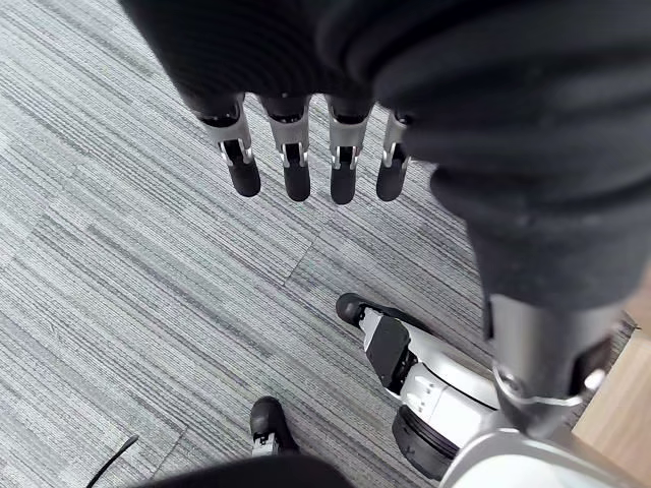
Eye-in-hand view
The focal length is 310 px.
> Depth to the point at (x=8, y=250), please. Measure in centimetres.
About 59.9cm
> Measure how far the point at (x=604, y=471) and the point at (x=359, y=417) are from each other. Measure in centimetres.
About 52.1cm
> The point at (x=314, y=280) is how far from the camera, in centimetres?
About 59.6cm
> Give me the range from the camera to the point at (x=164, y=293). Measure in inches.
About 23.5in
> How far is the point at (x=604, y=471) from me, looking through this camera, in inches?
About 4.3in
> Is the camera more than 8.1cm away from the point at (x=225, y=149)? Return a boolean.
True
